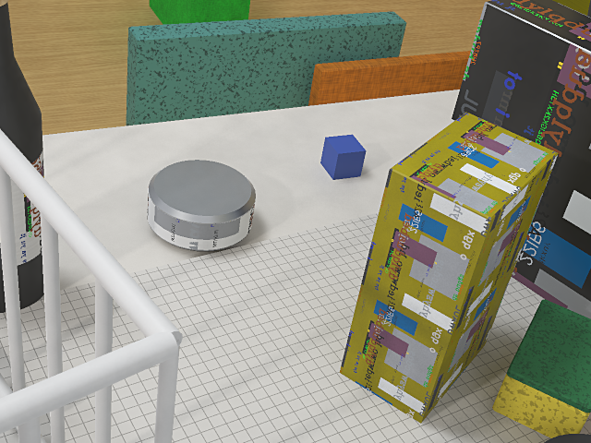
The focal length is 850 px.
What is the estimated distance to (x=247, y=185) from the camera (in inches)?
26.98

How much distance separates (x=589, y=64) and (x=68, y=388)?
0.440 m

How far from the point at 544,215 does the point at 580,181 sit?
4.5cm

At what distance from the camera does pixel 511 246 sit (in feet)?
1.758

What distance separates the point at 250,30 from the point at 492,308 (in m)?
1.440

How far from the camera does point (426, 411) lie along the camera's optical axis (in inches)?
21.70

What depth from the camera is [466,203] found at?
1.522 ft

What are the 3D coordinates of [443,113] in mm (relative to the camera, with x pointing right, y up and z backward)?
(160, 117, -912)

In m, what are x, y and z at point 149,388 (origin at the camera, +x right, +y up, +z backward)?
(-0.094, -0.107, -0.550)

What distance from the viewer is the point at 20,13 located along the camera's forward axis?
2707mm

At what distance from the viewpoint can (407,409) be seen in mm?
558

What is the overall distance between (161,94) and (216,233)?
131.3 cm

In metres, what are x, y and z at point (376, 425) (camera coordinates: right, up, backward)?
(0.052, -0.133, -0.550)

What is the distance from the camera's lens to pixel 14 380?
18.89 inches

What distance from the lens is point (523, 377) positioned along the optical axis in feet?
1.794

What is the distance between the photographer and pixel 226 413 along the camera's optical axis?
1.777 ft
